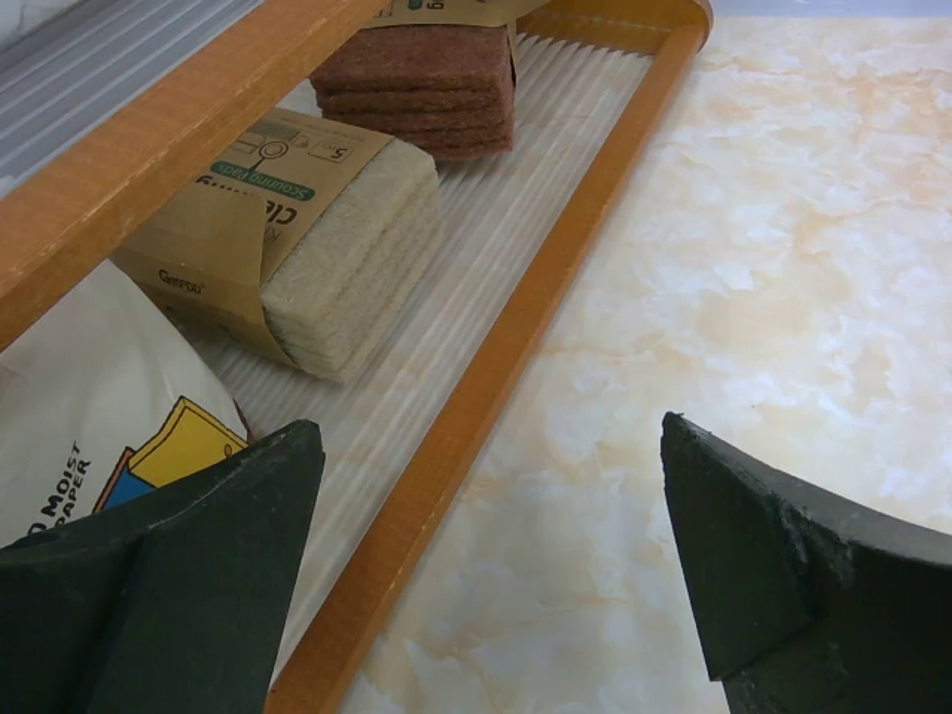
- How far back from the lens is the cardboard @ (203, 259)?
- Roughly 212 mm.
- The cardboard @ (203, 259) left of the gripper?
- Yes
